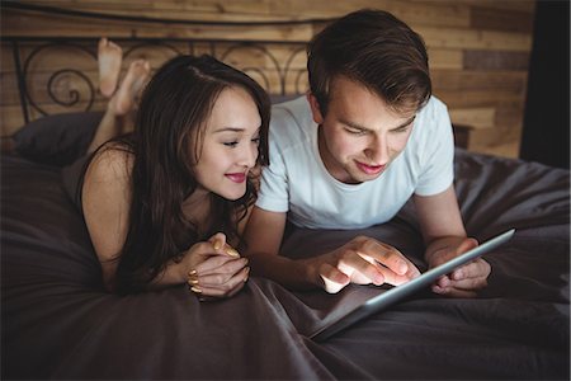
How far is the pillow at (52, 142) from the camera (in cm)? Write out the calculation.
Edges: (12, 137), (95, 132)
Physical size ≈ 26.3 cm
Apparent size = √((95 - 12)² + (137 - 132)²) = 83 px
Focal length ≈ 470 px
Distance from the camera = focal length · physical size / apparent size = 470 · 26.3 / 83 = 148.9 cm
